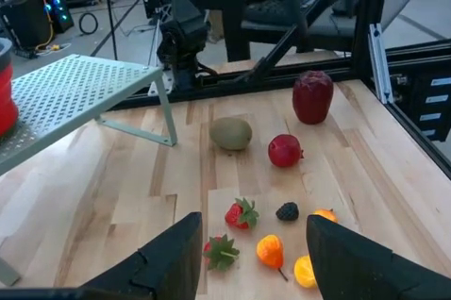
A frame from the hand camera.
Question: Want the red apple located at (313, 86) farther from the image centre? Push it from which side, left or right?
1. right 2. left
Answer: 2

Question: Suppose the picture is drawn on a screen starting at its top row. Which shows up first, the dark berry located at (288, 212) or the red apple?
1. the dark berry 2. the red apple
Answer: 2

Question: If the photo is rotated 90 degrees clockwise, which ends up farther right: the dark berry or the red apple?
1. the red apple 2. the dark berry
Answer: 1

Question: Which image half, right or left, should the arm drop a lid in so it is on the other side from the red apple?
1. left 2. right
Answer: 1

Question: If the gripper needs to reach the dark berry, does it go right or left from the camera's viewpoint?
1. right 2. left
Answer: 1

